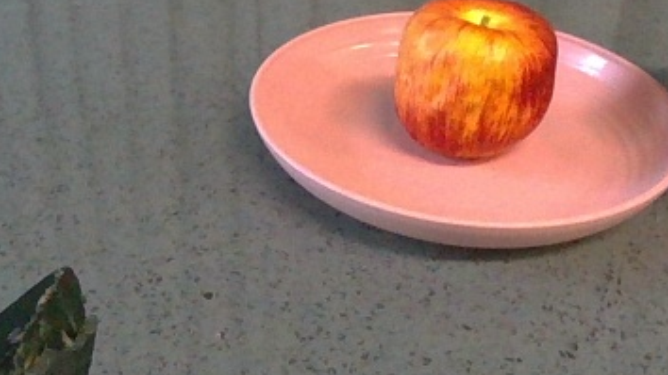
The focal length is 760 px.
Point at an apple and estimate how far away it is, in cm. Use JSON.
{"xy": [476, 66], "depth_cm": 29.8}
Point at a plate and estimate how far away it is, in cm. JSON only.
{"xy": [610, 146], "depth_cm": 34.4}
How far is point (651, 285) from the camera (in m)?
0.27
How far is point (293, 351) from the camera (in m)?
0.24
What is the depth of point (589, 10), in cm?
52.4
